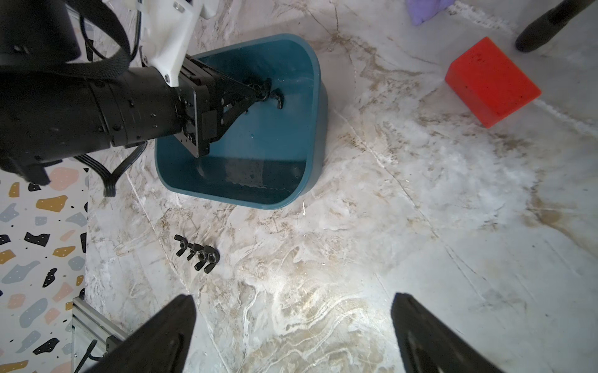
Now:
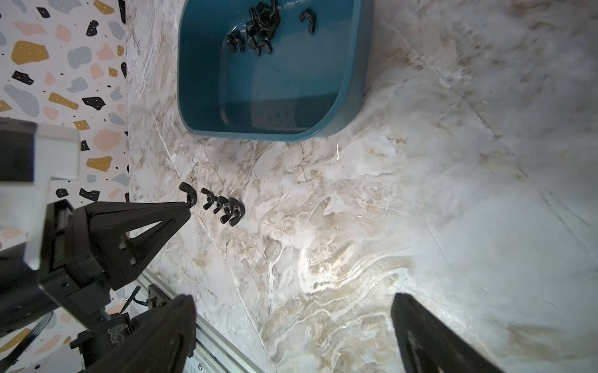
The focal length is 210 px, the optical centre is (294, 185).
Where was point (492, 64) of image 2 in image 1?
[410, 155]
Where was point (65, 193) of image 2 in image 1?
[7, 239]
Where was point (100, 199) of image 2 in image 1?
[50, 243]
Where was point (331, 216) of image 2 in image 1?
[300, 263]
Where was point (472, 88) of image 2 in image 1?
[399, 170]
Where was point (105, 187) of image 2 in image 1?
[57, 229]
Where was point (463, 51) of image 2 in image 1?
[391, 143]
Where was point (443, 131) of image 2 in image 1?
[382, 200]
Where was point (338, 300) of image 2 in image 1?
[308, 340]
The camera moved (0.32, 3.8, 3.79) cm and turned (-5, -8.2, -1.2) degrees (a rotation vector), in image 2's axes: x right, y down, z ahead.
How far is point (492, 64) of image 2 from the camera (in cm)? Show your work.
Same point in image 1: (410, 155)
Lens distortion: small, but non-square pixels can throw off triangulation
Depth ≈ 14.9 cm
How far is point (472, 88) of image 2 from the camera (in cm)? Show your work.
Same point in image 1: (399, 170)
Lens distortion: small, but non-square pixels can throw off triangulation
Depth ≈ 15.6 cm
